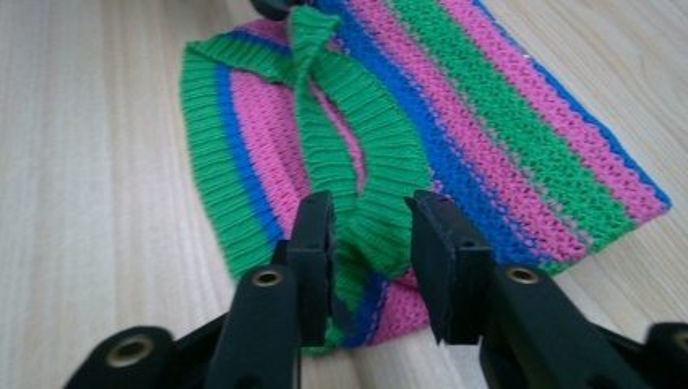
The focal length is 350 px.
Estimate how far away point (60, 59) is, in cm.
17.1
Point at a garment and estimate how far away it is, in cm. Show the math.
Position in the image: (370, 101)
Endpoints: (213, 222), (558, 86)
Size in pixels = √((558 - 213)² + (222 - 86)²) = 371 px
Real size ≈ 13.5 cm
Distance = focal length · real size / size in pixels = 350 · 13.5 / 371 = 12.7 cm
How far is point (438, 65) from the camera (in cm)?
14.2
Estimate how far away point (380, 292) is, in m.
0.10
